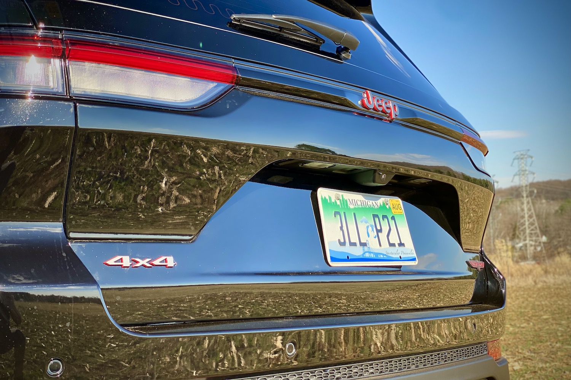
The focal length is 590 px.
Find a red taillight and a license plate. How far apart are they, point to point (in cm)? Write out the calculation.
Red taillight: pixel (151, 61), depth ≈ 116.6 cm
License plate: pixel (364, 229), depth ≈ 147.8 cm
Difference across the image ≈ 58.2 cm
Depth difference = 147.8 - 116.6 = 31.2 cm
Distance = √(difference across the image² + depth difference²) = √(58.2² + 31.2²) = 66.0 cm
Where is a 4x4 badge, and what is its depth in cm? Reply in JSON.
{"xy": [140, 262], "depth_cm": 113.9}
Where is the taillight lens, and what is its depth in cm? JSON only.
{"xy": [144, 75], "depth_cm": 115.6}
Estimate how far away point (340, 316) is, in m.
1.352
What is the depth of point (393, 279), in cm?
149.7
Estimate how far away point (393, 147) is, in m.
1.504
